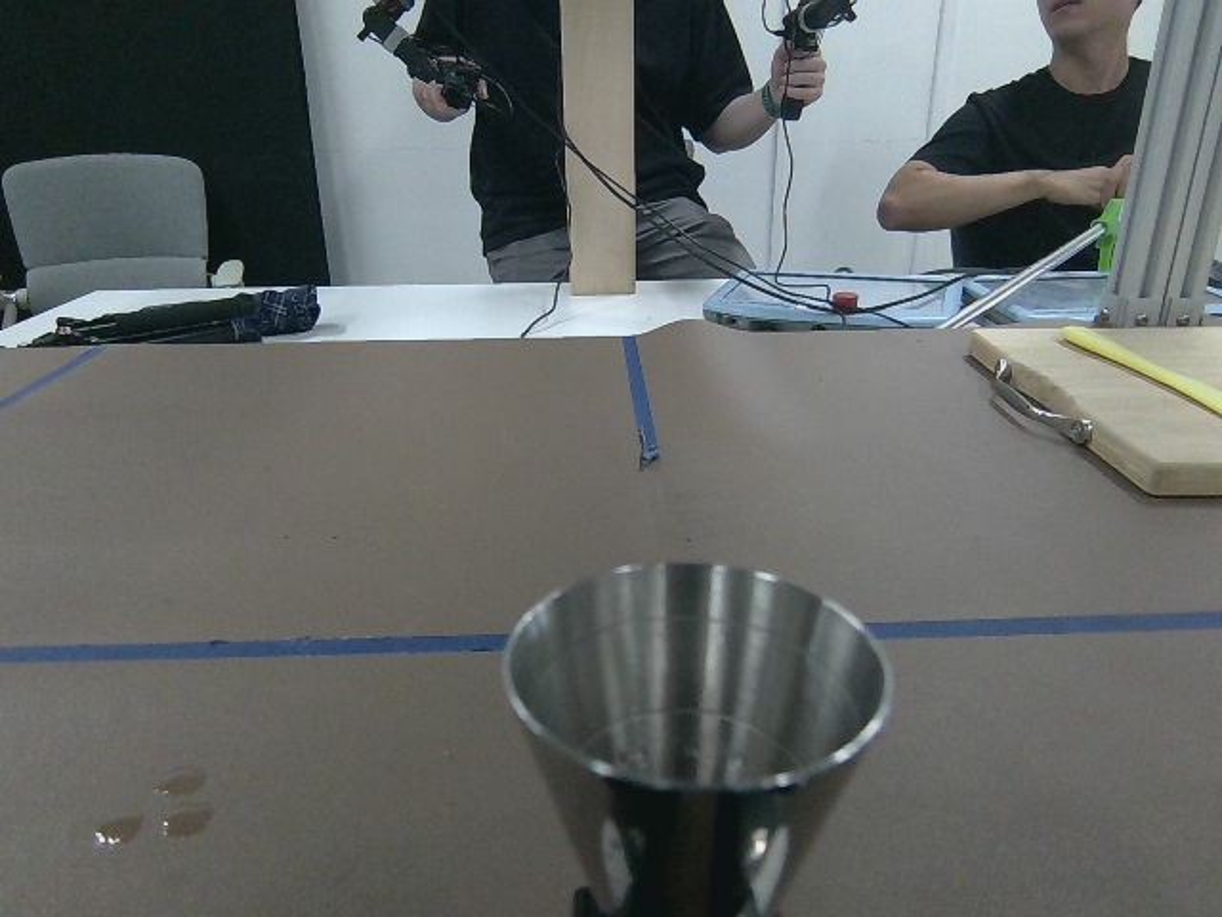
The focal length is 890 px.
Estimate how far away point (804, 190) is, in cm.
249.1
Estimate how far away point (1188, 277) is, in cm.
64.9
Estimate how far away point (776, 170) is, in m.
2.47
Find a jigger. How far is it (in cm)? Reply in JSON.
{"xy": [697, 705], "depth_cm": 15.2}
